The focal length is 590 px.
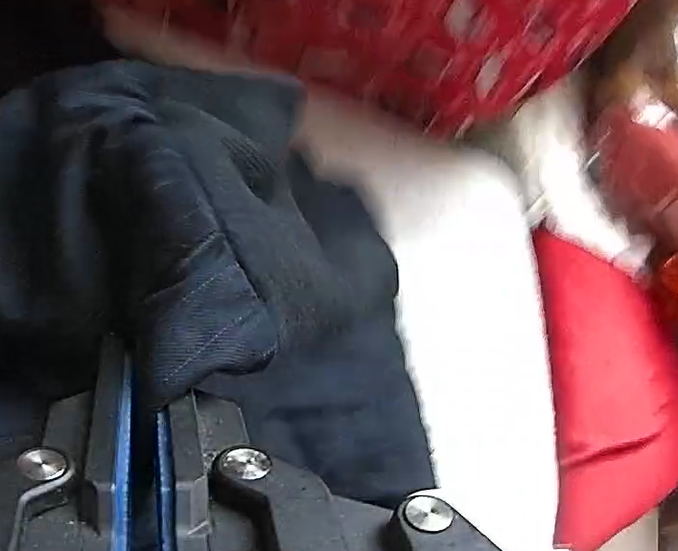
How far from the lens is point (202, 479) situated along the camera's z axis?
3.18 inches

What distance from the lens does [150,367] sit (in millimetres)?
100

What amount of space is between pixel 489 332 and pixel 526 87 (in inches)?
8.31

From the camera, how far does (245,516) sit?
3.10 inches

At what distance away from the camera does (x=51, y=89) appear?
124 mm

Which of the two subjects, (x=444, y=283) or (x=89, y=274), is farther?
(x=444, y=283)

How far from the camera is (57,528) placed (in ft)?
0.224

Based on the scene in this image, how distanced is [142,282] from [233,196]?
2.8 cm

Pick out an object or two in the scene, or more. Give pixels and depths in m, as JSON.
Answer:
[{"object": "navy cloth", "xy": [171, 240], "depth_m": 0.110}]

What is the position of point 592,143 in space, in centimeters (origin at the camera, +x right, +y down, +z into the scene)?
(35.3, -15.7, 73.3)

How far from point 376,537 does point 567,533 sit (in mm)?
520

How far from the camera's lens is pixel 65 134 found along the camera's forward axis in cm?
11.8

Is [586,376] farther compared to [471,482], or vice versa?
[586,376]

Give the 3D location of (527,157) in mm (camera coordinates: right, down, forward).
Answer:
(210, -116, 610)

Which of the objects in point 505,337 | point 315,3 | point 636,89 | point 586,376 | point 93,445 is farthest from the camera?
point 636,89

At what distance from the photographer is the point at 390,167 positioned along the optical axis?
40.5 cm

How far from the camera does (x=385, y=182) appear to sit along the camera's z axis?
0.392 meters

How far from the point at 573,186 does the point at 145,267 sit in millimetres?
647
